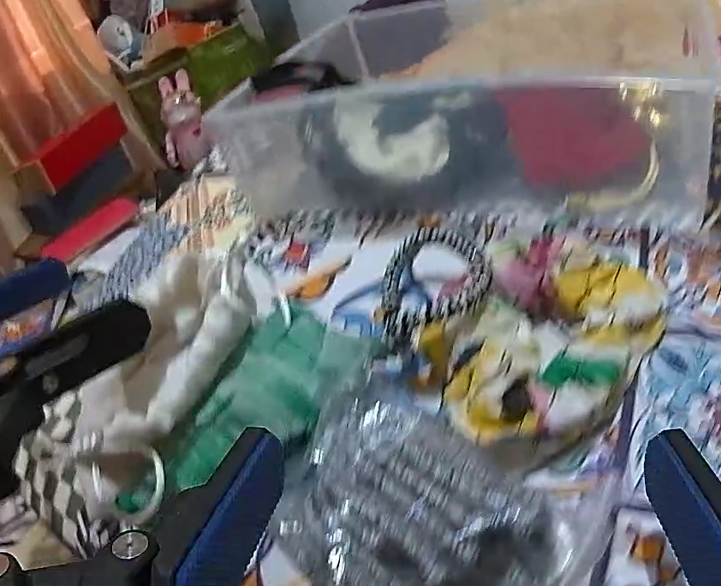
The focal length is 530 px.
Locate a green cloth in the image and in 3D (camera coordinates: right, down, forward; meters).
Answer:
[280,368], at (-0.029, 0.026, 0.185)

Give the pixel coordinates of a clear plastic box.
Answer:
(477, 146)

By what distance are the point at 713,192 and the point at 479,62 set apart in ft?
0.637

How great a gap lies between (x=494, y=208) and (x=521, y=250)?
56 millimetres

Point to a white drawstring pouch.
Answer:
(177, 334)

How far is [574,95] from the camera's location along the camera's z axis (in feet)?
0.575

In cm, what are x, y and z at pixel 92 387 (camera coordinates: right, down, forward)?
(-10.6, 3.5, 18.6)

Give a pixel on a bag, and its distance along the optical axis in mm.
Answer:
(426, 505), 125 mm

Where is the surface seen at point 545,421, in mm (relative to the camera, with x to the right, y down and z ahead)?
(51, 36, 139)

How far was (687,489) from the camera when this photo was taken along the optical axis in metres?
0.077

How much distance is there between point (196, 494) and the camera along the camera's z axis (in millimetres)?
89

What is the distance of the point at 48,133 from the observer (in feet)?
5.167

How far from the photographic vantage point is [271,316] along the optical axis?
0.699 feet

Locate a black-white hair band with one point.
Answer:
(438, 283)

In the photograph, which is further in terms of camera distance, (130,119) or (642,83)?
(130,119)

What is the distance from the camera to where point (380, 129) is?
0.234 m

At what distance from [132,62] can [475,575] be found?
195.5 cm

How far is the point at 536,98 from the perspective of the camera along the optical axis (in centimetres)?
18.5

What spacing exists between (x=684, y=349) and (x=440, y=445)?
9.3 cm

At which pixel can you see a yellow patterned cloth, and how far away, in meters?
[545,351], 0.163 meters

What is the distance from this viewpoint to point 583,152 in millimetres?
193

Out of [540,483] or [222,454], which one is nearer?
[540,483]

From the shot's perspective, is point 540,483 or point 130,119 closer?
point 540,483
